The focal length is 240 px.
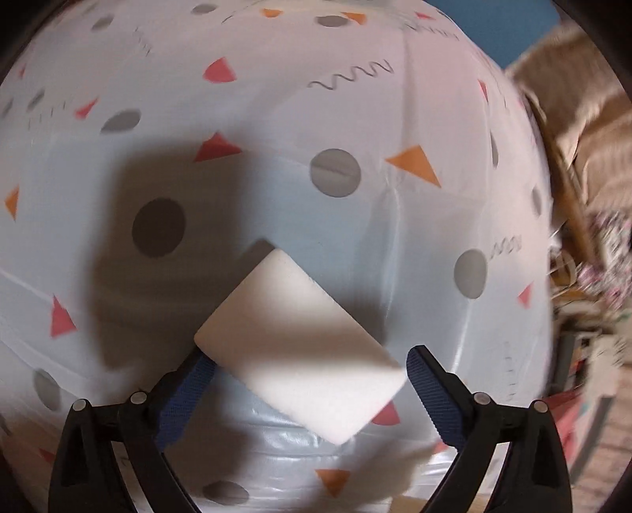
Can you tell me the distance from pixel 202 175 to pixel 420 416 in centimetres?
19.1

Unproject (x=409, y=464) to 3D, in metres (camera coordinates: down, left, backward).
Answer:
(0.137, -0.072, -0.125)

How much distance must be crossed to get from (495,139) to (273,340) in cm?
21.6

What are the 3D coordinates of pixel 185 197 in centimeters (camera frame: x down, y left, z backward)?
(-4.0, 6.4, -10.9)

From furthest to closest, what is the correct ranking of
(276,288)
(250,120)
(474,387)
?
1. (474,387)
2. (250,120)
3. (276,288)

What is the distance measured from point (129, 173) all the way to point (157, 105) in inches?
2.20

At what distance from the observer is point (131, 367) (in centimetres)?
9.5

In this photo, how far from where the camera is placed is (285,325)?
0.325ft

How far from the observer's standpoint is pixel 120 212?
9.8 centimetres

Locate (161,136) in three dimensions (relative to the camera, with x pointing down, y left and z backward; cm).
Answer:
(-8.2, 8.8, -10.6)

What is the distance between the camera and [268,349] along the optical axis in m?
0.097

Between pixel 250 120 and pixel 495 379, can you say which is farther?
pixel 495 379

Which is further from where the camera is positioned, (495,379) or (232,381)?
(495,379)

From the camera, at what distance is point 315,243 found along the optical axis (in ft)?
0.412

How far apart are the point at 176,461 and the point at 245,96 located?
23.2 cm

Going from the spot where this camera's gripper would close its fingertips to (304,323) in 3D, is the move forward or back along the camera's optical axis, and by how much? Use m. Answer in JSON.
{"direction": "back", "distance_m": 0.030}

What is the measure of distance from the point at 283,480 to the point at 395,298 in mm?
136

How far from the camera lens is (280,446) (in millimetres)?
115

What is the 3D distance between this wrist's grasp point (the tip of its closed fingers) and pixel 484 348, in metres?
0.144

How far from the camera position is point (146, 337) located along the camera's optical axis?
0.099 metres

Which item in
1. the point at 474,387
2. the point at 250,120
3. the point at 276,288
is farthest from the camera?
the point at 474,387

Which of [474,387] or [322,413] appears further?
[474,387]

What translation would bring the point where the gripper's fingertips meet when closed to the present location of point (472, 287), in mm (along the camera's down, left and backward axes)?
(-27, -105, -1)

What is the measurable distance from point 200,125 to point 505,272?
24.6cm

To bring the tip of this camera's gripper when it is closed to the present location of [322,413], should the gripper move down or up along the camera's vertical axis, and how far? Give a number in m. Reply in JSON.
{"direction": "down", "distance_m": 0.030}

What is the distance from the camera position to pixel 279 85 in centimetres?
12.3

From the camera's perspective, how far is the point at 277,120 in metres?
0.122
